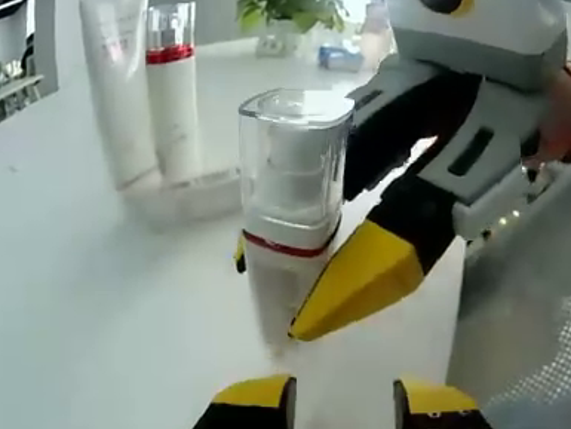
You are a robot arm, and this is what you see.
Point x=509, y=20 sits seven centimetres from the camera.
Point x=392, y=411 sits thirteen centimetres from the camera.
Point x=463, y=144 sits ten centimetres from the camera.
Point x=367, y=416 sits thirteen centimetres from the camera.
